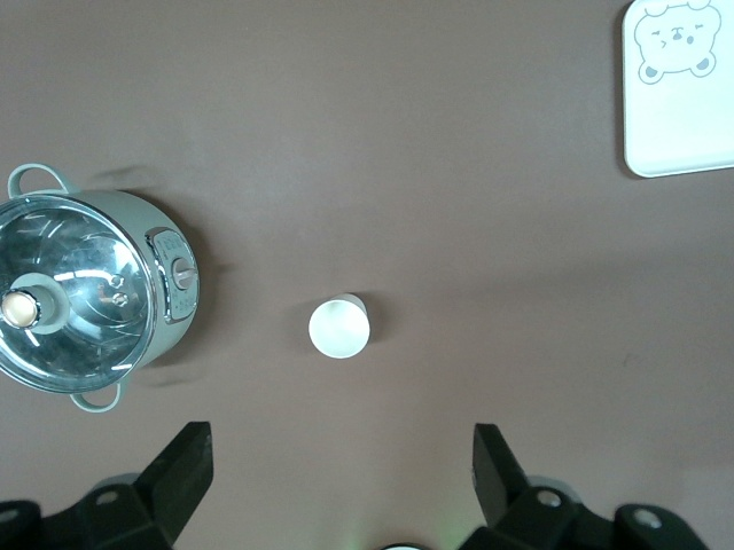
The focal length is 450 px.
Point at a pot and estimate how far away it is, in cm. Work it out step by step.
Location: (100, 274)
Edges: (50, 390), (120, 192)
Size in pixels = √((120 - 50)² + (390 - 192)²) = 210 px
Actual size ≈ 25.9 cm
Distance = focal length × actual size / size in pixels = 450 × 25.9 / 210 = 55.5 cm
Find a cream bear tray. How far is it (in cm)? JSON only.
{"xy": [677, 42], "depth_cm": 55.3}
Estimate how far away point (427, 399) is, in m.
0.661
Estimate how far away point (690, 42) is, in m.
0.553
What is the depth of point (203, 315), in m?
0.654
